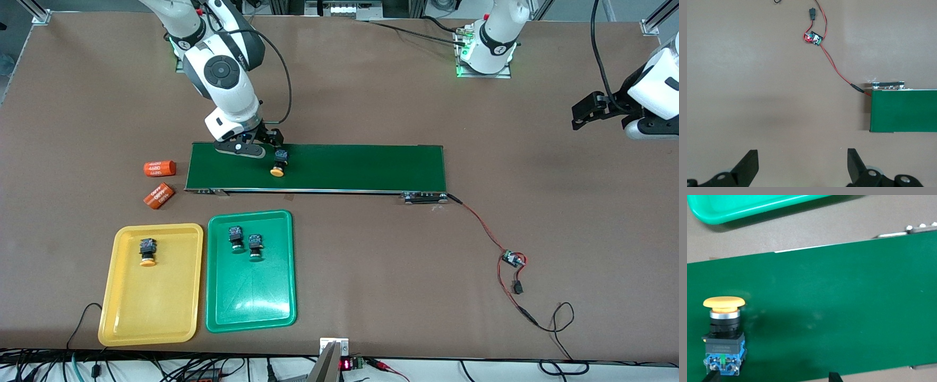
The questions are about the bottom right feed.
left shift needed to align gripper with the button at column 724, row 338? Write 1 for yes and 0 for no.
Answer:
1
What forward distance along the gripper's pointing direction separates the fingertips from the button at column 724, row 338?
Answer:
Around 1.3cm forward.
